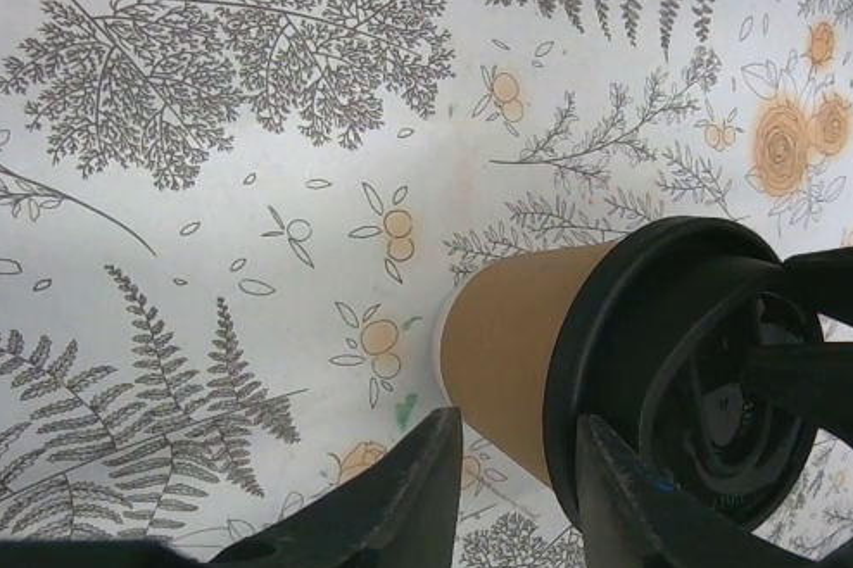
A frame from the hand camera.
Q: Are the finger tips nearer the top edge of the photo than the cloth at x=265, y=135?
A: no
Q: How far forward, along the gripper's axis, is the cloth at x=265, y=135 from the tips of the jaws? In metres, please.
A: roughly 0.086m
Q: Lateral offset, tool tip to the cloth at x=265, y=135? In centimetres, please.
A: 7.2cm to the left
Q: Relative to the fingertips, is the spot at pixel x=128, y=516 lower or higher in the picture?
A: lower
